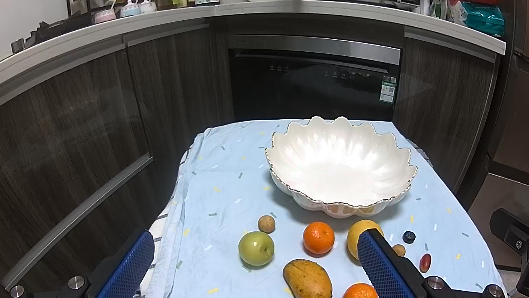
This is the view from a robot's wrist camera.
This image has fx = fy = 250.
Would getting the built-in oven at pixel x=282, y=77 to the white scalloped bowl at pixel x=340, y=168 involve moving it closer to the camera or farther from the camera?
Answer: Closer.
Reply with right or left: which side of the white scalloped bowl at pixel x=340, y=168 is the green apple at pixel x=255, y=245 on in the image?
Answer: Left.
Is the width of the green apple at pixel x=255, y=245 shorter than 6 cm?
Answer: Yes.
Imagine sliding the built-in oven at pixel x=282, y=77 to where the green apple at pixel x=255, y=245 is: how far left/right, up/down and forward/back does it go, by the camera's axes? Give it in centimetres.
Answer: 9.1 cm left, then 38.8 cm down, then 49.6 cm back.
